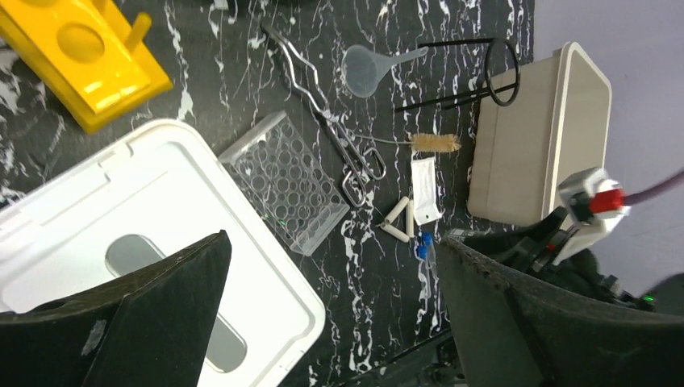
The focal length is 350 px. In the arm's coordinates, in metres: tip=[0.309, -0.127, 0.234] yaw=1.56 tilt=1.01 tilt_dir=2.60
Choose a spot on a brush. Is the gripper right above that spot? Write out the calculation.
Brush: pixel (426, 143)
Spot straight below the gripper: (186, 206)
Gap right in the image ~ 0.325 m
Gap up in the image ~ 0.076 m
Image right, in the arm's axes = (cos(yaw), sin(yaw)) = (cos(1.56), sin(1.56)) = (0.011, 1.000)
Image up, in the arm's axes = (-sin(yaw), cos(yaw)) = (-1.000, 0.011)
Move = gap right * image right + gap up * image up = 0.325 * (0.011, 1.000) + 0.076 * (-1.000, 0.011) = (-0.072, 0.326) m
New position = tip + move = (0.309, -0.127) + (-0.072, 0.326) = (0.237, 0.199) m
Length of the move = sqrt((-0.072)**2 + 0.326**2) = 0.334 m
Lined up (within 0.02 m)? 0.334 >= 0.02, so no
